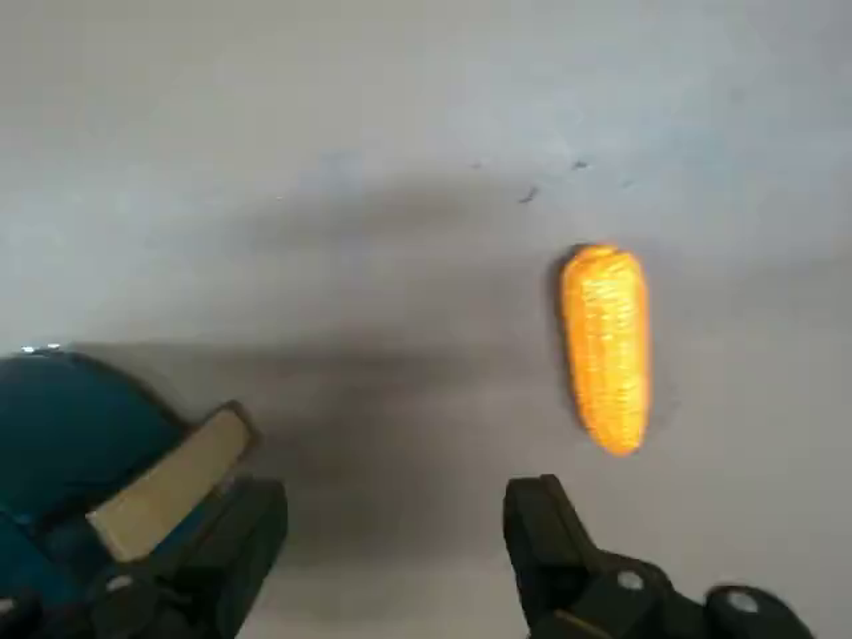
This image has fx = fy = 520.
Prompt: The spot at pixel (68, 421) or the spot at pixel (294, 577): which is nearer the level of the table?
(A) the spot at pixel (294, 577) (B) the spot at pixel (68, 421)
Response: A

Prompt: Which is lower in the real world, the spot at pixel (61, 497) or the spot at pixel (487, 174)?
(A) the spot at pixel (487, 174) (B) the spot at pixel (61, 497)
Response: A

